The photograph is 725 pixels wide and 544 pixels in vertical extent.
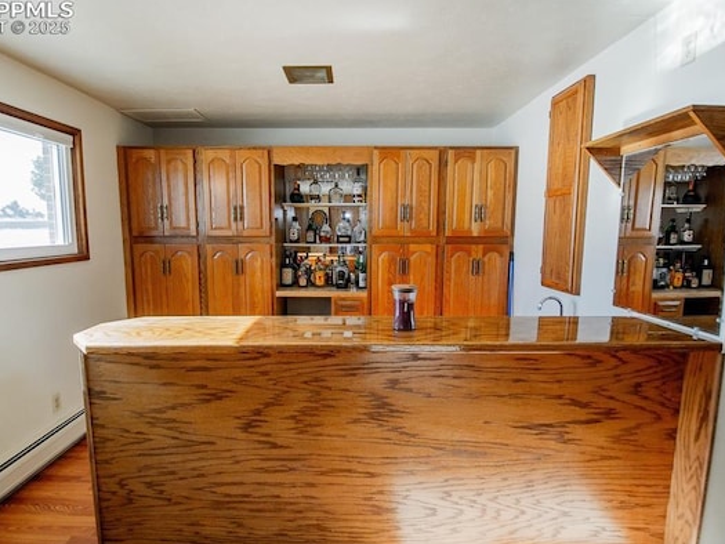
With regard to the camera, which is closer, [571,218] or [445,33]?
[445,33]

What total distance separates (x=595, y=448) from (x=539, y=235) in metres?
1.79

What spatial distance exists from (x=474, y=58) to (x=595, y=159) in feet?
2.86

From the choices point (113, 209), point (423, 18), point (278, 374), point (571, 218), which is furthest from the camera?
point (113, 209)

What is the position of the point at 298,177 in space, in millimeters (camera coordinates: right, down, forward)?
(-644, -940, 4009)

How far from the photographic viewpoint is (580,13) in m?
1.83

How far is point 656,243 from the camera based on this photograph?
1784mm

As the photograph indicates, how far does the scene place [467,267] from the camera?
3.63m

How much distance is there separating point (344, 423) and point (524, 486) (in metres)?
0.76

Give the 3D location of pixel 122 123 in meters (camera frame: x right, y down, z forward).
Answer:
(-2.05, -1.26, 3.35)

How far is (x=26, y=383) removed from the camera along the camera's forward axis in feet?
7.34

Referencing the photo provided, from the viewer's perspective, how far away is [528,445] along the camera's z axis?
156 cm

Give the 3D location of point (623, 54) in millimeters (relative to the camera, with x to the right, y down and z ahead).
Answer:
(1278, -1067, 2073)

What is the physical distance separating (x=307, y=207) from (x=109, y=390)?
283cm

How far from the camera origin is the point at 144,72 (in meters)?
2.42

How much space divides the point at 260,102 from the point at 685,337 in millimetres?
2946

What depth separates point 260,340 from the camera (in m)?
1.45

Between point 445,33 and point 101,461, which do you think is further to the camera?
point 445,33

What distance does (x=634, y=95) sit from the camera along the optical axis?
200cm

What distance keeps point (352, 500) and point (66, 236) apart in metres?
2.60

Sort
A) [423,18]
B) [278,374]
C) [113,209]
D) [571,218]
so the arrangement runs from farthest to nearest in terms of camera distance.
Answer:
[113,209] → [571,218] → [423,18] → [278,374]

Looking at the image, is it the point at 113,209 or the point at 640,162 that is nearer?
the point at 640,162

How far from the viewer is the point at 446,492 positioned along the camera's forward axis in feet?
5.17
